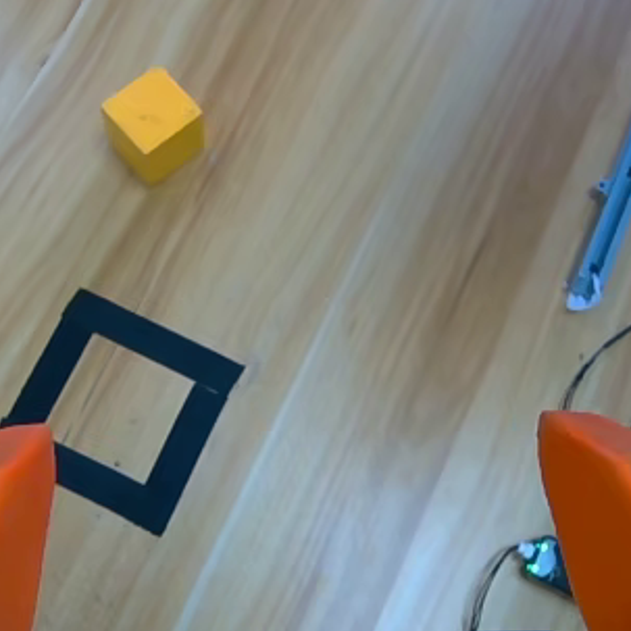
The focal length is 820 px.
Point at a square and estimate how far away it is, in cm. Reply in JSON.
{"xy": [146, 502], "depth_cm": 42.8}
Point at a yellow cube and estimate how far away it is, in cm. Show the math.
Position in the image: (155, 121)
Edge pixels: (126, 88), (184, 164)
Size in pixels = √((184 - 126)² + (164 - 88)²) = 96 px
Actual size ≈ 5.1 cm
Depth = focal length · actual size / size in pixels = 820 · 5.1 / 96 = 43.6 cm
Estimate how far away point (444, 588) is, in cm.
42.1
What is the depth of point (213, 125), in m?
0.480
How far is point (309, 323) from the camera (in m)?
0.453
